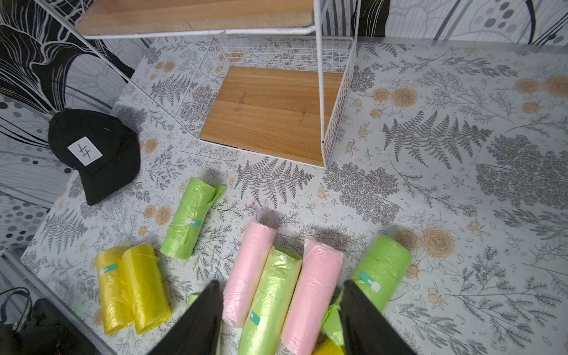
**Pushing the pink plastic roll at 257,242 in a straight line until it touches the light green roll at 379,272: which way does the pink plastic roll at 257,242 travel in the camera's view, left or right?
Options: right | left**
right

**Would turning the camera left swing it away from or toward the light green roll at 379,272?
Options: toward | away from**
away from

